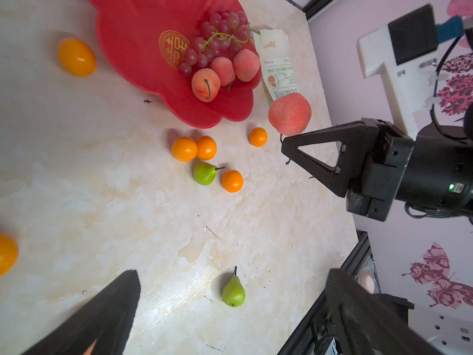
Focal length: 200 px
**For someone behind the camera facing the same way, is the red flower-shaped fruit bowl at (146, 31) on their right-hand side?**
No

**If the hand sits mid-frame, which side of it, right or left, has more room to spare because of the red flower-shaped fruit bowl at (146, 31)?**
Right

